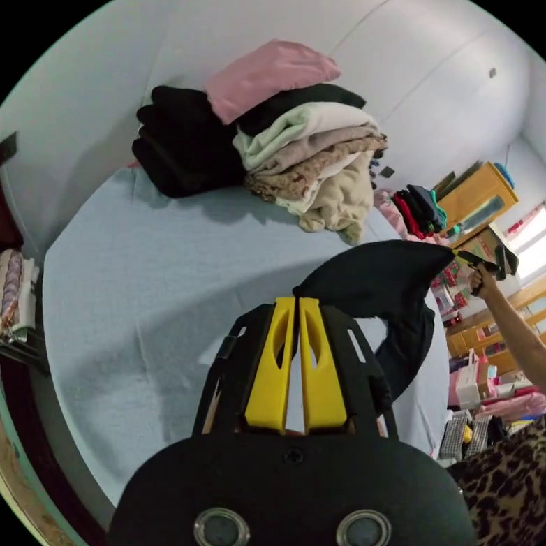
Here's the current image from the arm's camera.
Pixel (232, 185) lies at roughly 27 inches from the camera.
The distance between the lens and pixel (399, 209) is 71 inches.
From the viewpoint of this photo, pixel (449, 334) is 113 inches away.
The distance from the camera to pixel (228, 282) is 19 inches.
